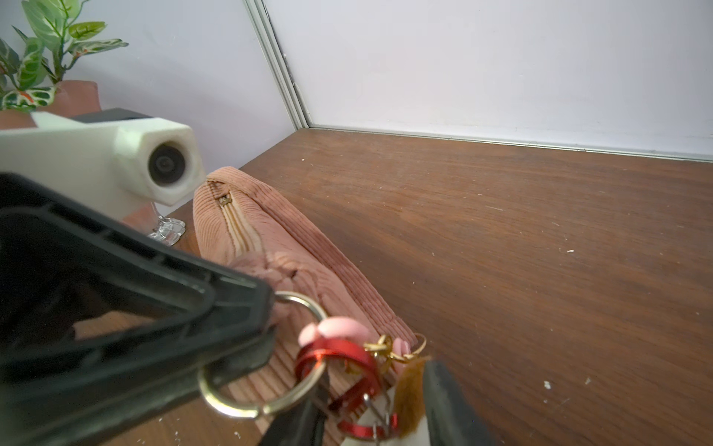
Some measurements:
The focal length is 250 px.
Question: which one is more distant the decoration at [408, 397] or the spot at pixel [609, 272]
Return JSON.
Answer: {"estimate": "spot at pixel [609, 272]"}

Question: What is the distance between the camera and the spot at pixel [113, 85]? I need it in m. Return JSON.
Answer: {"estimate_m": 0.466}

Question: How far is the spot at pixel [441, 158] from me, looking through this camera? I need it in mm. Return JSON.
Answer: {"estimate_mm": 456}

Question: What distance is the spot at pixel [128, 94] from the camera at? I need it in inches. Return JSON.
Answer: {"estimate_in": 19.0}

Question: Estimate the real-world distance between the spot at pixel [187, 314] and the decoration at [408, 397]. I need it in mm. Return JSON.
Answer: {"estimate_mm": 72}

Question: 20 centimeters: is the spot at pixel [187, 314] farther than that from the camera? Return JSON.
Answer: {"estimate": false}

